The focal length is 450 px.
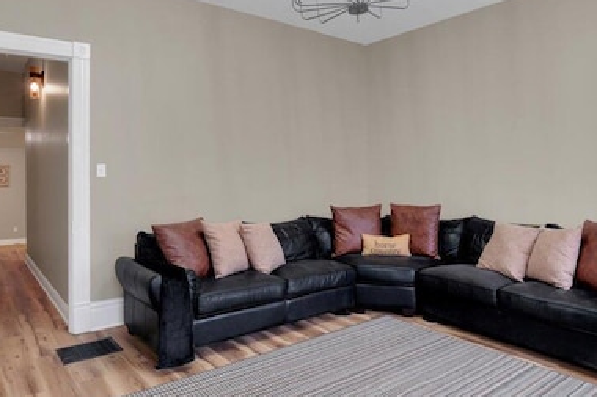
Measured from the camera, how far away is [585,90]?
146 inches

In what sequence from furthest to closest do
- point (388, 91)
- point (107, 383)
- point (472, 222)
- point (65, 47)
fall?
point (388, 91)
point (472, 222)
point (65, 47)
point (107, 383)

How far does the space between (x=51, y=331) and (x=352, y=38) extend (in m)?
4.46

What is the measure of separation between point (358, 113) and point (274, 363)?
3561 millimetres

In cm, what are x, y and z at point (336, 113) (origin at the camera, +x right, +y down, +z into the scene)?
(49, -108, 559)

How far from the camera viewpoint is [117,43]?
12.9 feet

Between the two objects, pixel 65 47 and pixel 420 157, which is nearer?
pixel 65 47

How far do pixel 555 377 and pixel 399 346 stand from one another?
41.1 inches

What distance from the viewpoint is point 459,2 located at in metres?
4.27

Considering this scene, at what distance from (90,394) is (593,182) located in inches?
159

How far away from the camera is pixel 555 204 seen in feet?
13.1

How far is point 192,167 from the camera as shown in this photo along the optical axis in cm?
443

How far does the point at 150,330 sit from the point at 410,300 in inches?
87.8

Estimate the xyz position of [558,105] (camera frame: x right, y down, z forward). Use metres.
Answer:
(2.35, -0.84, 3.91)

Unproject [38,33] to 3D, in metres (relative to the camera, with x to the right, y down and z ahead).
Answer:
(-2.04, -1.31, 3.60)

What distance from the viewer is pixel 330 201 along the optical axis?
5.59m

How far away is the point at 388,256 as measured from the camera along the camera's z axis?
4.52 meters

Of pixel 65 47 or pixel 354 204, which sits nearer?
pixel 65 47

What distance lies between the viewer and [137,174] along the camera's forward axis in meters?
4.13

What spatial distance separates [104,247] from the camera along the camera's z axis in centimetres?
400

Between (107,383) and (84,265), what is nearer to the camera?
(107,383)

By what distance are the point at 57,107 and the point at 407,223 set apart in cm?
375

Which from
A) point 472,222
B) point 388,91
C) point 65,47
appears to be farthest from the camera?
point 388,91
